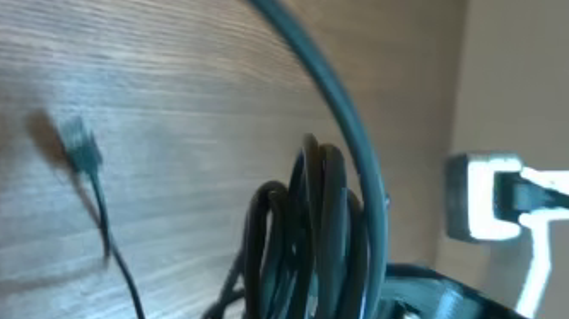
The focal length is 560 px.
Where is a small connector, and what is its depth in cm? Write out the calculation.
Pixel: (77, 139)
Opposite edges: (70, 118), (89, 175)
Size in pixels = √((89 − 70)² + (175 − 118)²) = 60 px
Real size ≈ 3.0 cm
Depth = focal length × real size ÷ size in pixels = 560 × 3.0 ÷ 60 = 28.0 cm
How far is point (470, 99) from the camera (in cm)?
83.4
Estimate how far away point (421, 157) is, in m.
0.747
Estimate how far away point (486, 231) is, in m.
0.237
